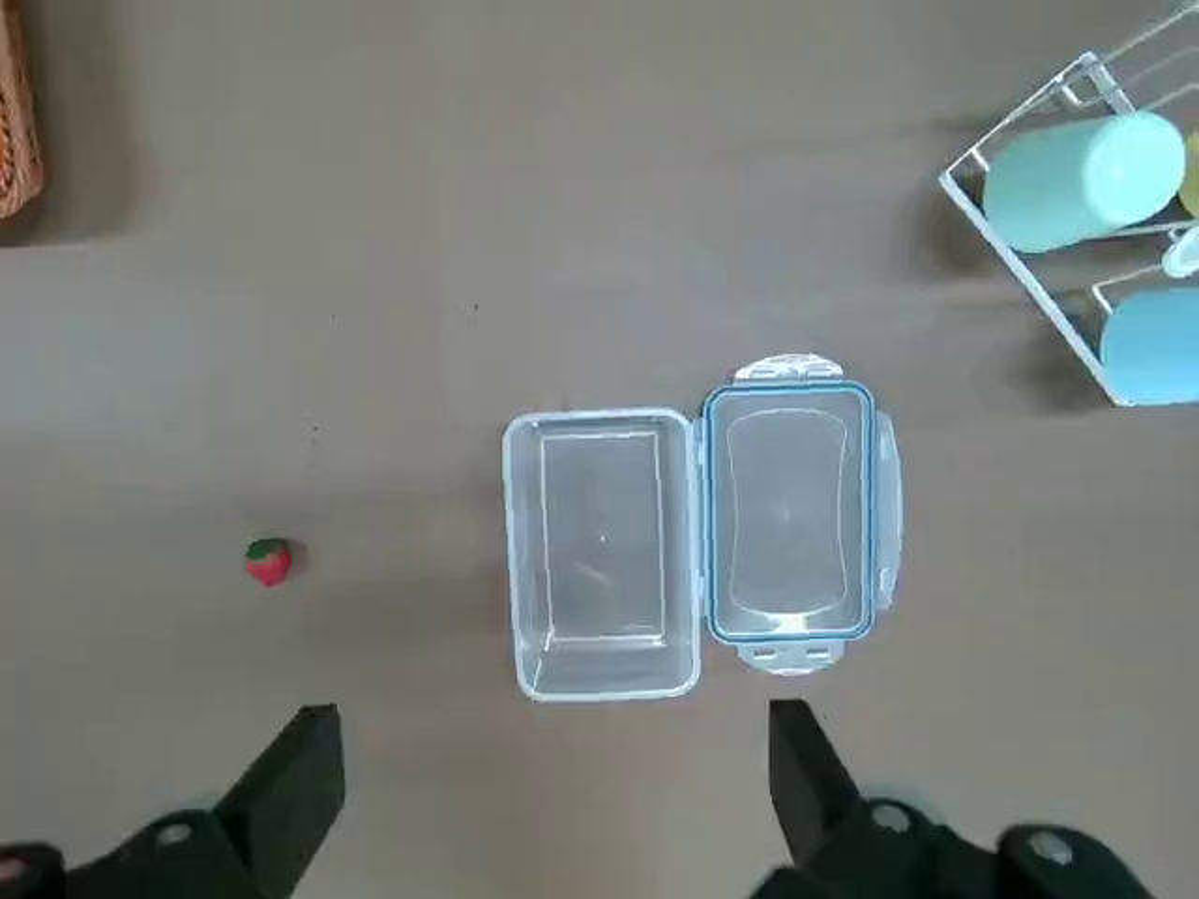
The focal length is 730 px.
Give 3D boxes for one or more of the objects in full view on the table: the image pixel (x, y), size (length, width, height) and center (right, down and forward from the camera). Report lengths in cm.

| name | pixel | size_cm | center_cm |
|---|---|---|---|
| red strawberry | [268, 560] | [3.4, 3.0, 2.3] | [-25.3, 8.7, 55.4] |
| clear plastic container | [772, 515] | [29.2, 23.7, 4.5] | [8.2, 5.7, 53.9] |

